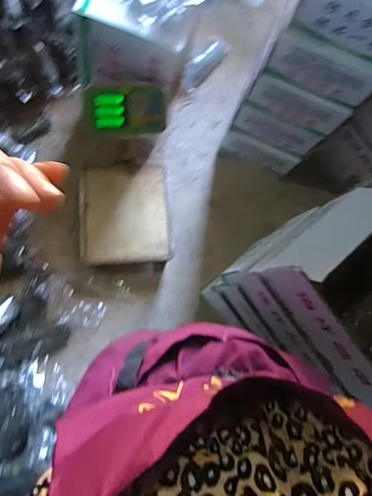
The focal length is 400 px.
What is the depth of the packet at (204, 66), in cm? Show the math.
Edges: (224, 41), (181, 89)
Physical span ≈ 25.7 cm
Apparent span = √((224 - 181)² + (89 - 41)²) = 64 px
Distance from the camera = focal length × physical span / apparent span = 400 × 25.7 / 64 = 160.6 cm
